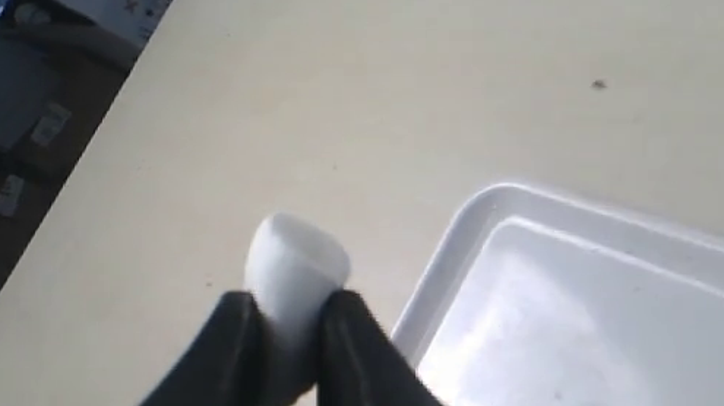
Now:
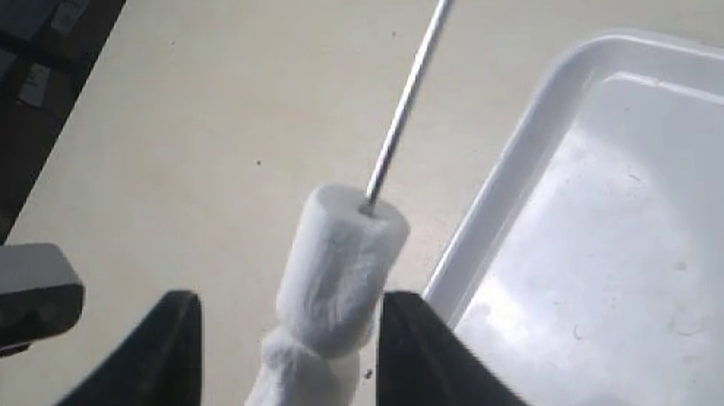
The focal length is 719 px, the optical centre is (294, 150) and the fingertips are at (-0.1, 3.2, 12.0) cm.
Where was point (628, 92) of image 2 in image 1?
[519, 235]
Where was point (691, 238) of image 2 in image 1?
[565, 371]
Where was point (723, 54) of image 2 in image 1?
[593, 206]
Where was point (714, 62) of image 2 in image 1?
[588, 213]
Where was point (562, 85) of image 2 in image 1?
[467, 225]
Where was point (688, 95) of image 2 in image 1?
[566, 240]
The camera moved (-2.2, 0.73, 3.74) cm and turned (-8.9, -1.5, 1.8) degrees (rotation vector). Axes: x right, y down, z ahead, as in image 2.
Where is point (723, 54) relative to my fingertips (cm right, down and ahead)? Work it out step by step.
Same point in image 1: (593, 206)
Lens distortion: small
Without the rotation = (593, 206) rotated by (8.9, 1.5, -1.8) degrees = (616, 84)
Disparity in x = 616 - 723 = -107 px
Pixels from centre = 616 - 294 = 322 px
Depth = (focal length · move right - pixels from centre · move ahead) / disparity = (719 · (-2.2) - 322 · 3.74) / (-107) = (-1581.8 - 1204.28) / (-107) = -2786.08 / (-107) = 26.0 cm
Right of the camera ≈ 15.3 cm
Down from the camera ≈ -3.4 cm
Offset = (right, down, depth) - fingertips = (15.3, -3.4, 26.0) - (-0.1, 3.2, 12.0) = (15.4, -6.6, 14.0) cm
Would the fingertips close on that exact spot? no
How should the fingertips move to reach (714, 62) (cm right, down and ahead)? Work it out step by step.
Same point in image 1: (588, 213)
Lens distortion: small
Without the rotation = (588, 213) rotated by (8.9, 1.5, -1.8) degrees = (610, 91)
Disparity in x = 610 - 714 = -104 px
Pixels from centre = 610 - 294 = 316 px
Depth = (focal length · move right - pixels from centre · move ahead) / disparity = (719 · (-2.2) - 316 · 3.74) / (-104) = (-1581.8 - 1181.84) / (-104) = -2763.64 / (-104) = 26.6 cm
Right of the camera ≈ 15.4 cm
Down from the camera ≈ -3.2 cm
Offset = (right, down, depth) - fingertips = (15.4, -3.2, 26.6) - (-0.1, 3.2, 12.0) = (15.5, -6.4, 14.6) cm
Would the fingertips close on that exact spot? no
